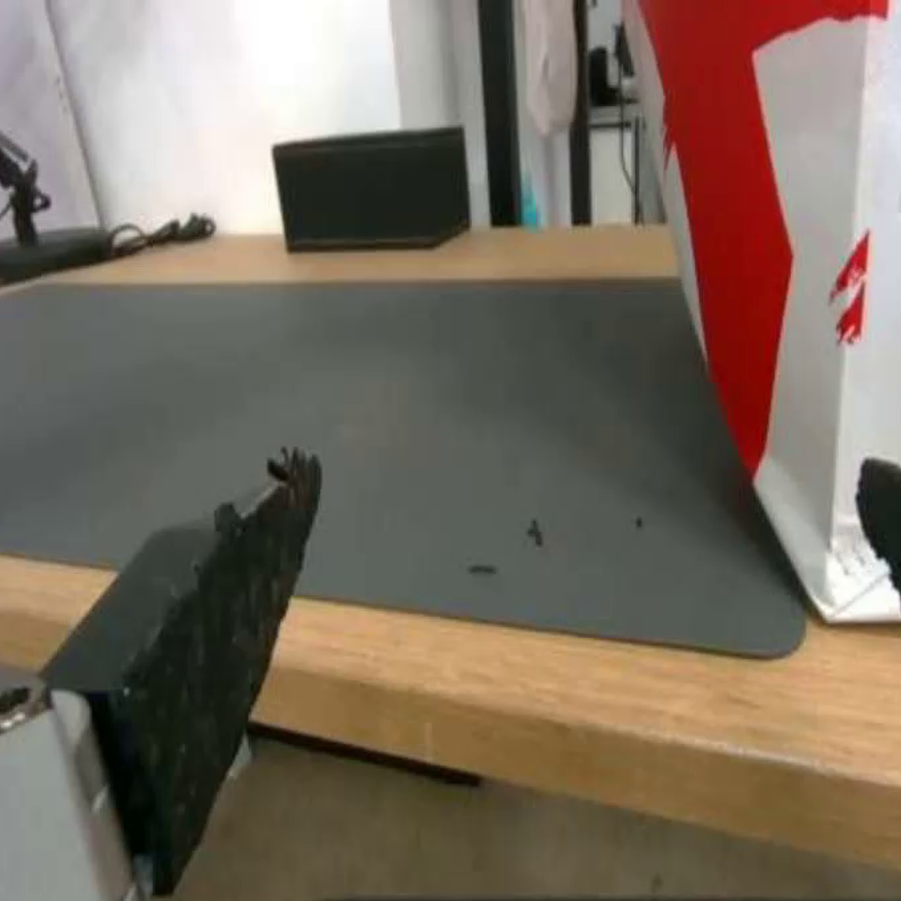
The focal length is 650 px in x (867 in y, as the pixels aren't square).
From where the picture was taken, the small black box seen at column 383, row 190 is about 75.1 centimetres away.
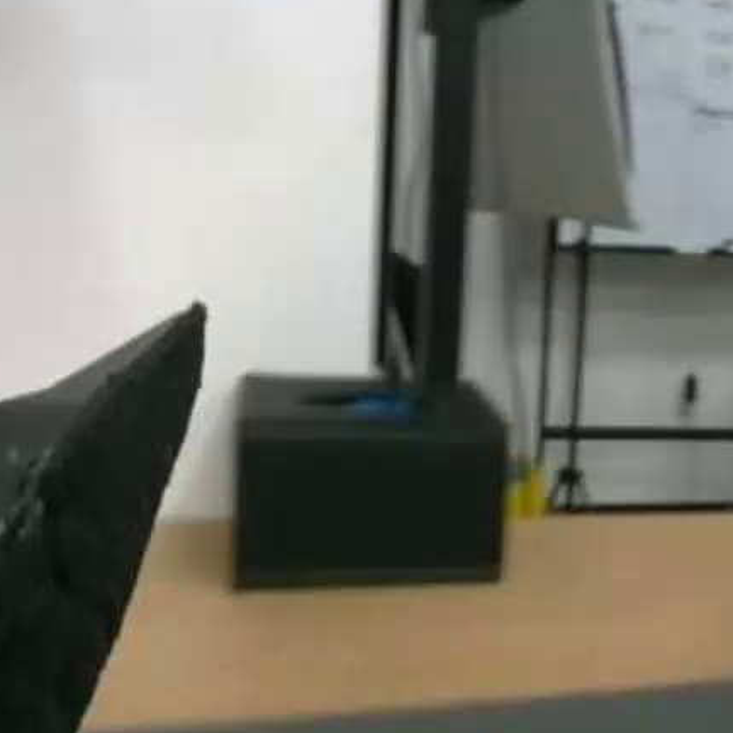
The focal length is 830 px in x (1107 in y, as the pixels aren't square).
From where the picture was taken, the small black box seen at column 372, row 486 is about 59.9 centimetres away.
